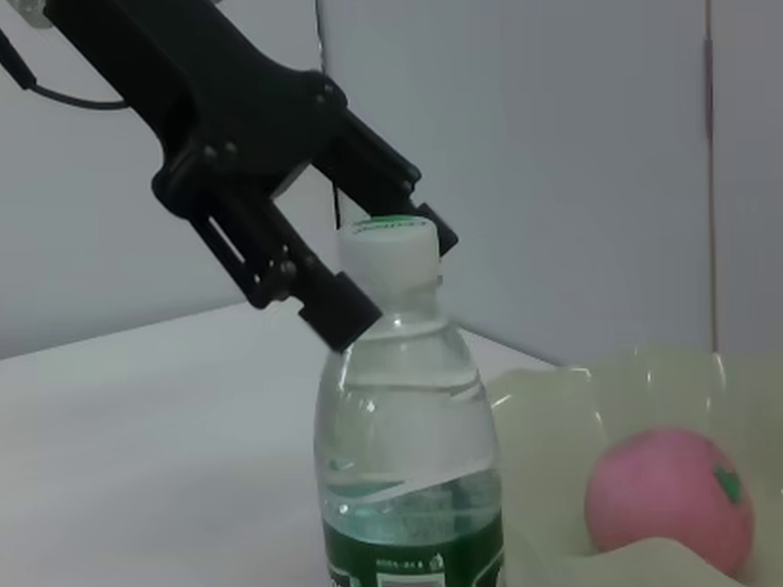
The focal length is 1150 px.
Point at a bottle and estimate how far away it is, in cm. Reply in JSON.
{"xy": [405, 437], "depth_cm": 35.7}
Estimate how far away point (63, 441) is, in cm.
69.3
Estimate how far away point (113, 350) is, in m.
0.853
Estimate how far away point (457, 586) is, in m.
0.361
